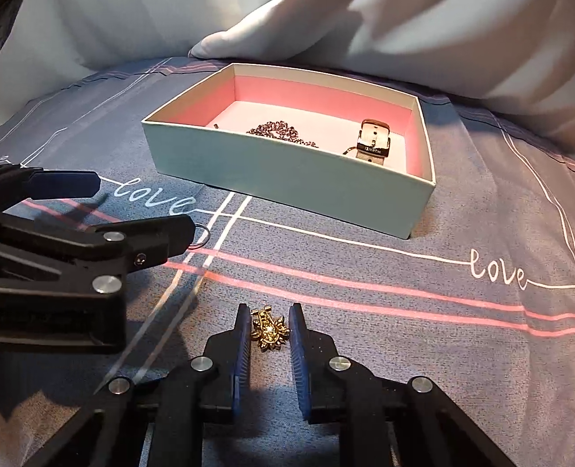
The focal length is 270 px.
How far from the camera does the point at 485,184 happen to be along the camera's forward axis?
0.194 m

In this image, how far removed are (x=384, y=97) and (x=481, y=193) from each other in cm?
13.1

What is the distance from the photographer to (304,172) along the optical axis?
0.160m

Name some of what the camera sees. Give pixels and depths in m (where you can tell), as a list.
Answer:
- ring (201, 235)
- small brooch (269, 330): 0.121 m

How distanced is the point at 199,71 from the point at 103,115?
177 millimetres

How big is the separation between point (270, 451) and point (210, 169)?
0.172 m

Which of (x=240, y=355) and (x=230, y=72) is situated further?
(x=230, y=72)

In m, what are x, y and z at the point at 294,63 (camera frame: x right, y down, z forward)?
(0.017, -0.280, 0.389)

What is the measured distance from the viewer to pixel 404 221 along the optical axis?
0.160 m

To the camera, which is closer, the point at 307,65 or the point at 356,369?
the point at 356,369

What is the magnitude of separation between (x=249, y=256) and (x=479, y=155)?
0.812 feet

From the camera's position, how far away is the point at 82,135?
25.2 centimetres

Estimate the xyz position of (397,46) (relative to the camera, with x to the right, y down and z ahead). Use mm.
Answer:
(145, -240, 270)

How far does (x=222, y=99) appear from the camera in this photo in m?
0.264

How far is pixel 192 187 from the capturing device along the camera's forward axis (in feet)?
0.636

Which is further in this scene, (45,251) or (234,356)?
(234,356)

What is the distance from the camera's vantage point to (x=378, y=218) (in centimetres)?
16.6

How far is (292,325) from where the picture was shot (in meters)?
0.111
